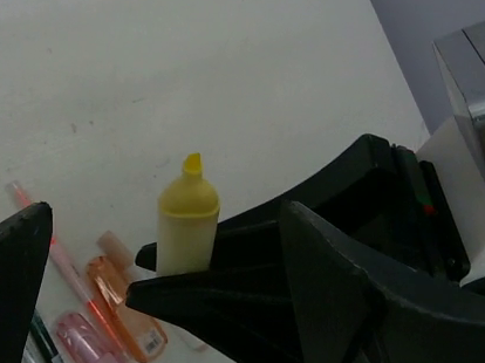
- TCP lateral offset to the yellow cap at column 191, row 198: right 0.6 centimetres
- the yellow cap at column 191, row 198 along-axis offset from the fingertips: 1.6 centimetres
